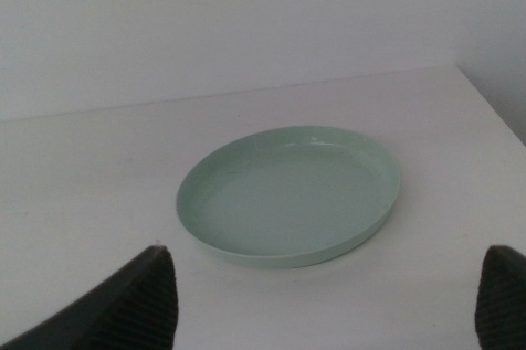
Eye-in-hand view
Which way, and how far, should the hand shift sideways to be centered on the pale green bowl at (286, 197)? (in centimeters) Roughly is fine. Left 2 centimeters
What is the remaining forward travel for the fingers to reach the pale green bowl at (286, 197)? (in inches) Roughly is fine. 11 inches
